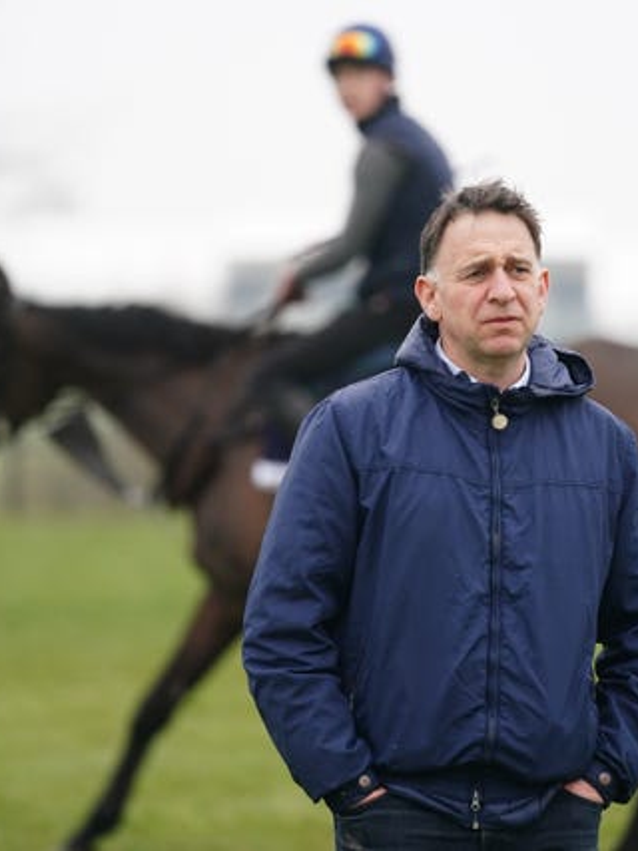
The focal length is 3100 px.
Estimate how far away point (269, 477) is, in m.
12.643
